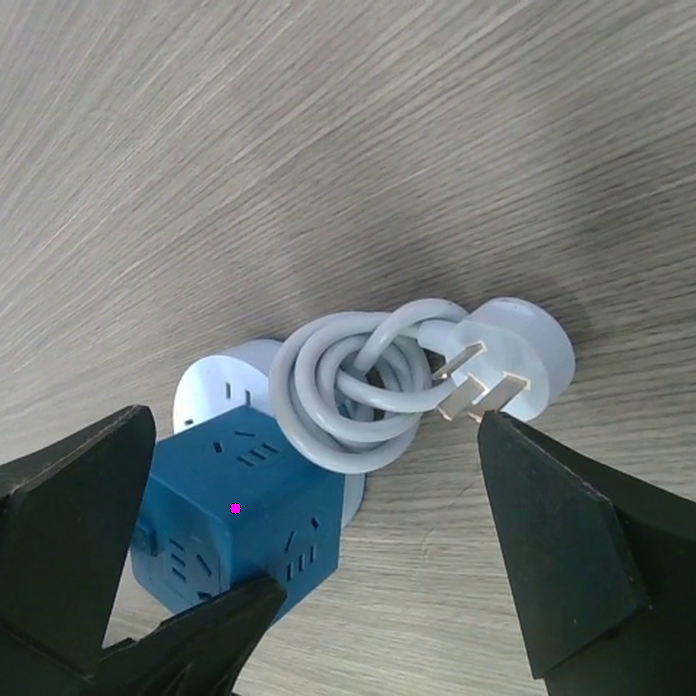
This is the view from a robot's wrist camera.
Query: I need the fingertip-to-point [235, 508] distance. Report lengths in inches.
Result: 2.0 inches.
